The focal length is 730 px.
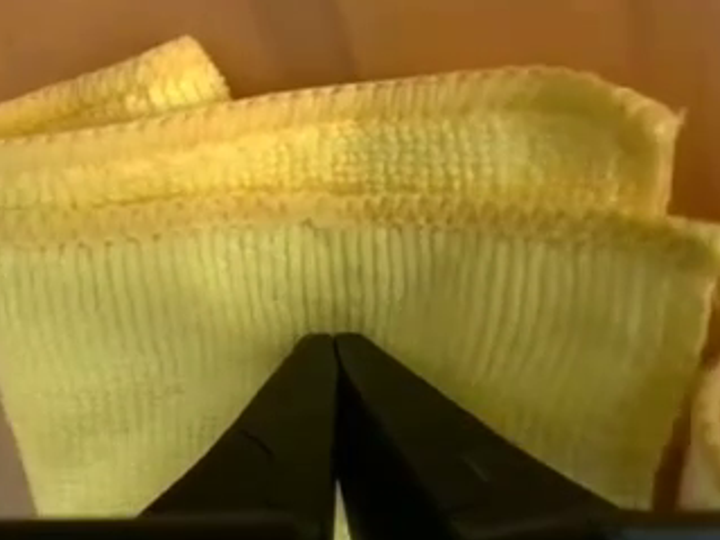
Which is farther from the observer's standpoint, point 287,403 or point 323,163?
point 323,163

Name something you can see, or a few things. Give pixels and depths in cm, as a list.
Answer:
- folded yellow microfibre towel [326,260]: 10.2 cm

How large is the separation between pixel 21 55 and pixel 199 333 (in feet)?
0.172

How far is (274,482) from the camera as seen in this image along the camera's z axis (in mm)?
63

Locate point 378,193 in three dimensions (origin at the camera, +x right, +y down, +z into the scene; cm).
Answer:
(0.2, -1.1, 10.1)

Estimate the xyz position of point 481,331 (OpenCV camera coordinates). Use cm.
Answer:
(1.6, 0.8, 10.5)

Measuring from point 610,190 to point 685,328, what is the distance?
20 millimetres

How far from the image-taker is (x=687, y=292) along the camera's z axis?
3.83 inches

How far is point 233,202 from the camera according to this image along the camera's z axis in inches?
3.98

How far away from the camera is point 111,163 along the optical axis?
100mm

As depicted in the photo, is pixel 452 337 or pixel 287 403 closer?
pixel 287 403

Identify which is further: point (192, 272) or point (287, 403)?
point (192, 272)

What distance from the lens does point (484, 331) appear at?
0.344 feet

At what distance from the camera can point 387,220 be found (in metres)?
0.100

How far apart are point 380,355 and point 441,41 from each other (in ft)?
0.140

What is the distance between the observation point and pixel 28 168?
0.328 ft

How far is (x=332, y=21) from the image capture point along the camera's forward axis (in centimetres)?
10.0
